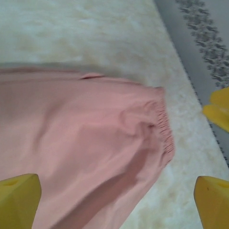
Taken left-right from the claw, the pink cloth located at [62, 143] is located 71 millimetres left.
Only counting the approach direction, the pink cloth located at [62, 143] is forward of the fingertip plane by 134 millimetres.
